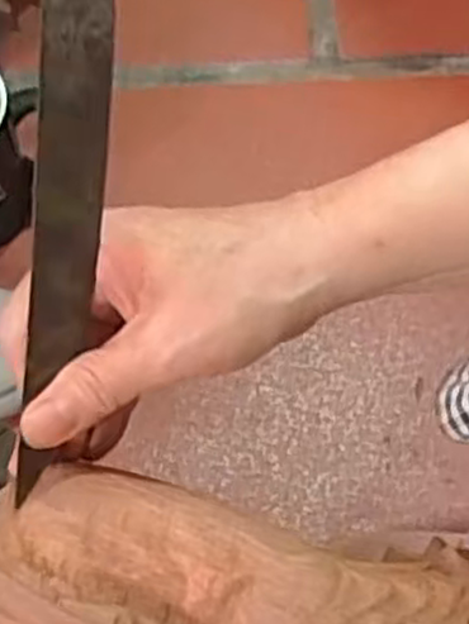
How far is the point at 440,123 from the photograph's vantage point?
681 millimetres

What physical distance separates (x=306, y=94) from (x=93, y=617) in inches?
17.52

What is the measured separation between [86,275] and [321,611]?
136 millimetres

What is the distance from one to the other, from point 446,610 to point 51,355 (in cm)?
15.8

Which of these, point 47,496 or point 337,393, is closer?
point 47,496

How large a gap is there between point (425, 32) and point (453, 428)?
622 millimetres

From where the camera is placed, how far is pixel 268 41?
70.3cm

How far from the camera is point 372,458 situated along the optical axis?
0.544 meters

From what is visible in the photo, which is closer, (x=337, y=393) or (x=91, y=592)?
(x=91, y=592)

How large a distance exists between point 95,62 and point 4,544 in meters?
0.165

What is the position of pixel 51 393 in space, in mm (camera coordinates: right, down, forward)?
(-61, 27, 308)

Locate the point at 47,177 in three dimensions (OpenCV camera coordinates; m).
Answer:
(-0.056, -0.039, 0.284)

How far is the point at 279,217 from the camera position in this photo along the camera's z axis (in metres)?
0.315

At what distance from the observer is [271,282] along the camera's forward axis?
0.306 m

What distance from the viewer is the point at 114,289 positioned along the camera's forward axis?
310mm

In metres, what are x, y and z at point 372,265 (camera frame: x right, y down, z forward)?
(0.045, -0.015, 0.316)

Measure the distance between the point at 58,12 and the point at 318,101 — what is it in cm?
41.8

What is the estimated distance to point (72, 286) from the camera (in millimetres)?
306

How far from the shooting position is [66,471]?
1.081ft

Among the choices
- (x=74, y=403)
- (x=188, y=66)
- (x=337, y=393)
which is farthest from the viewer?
(x=188, y=66)

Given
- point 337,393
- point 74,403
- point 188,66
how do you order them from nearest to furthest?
point 74,403 → point 337,393 → point 188,66

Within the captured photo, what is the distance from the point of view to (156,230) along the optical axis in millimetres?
309
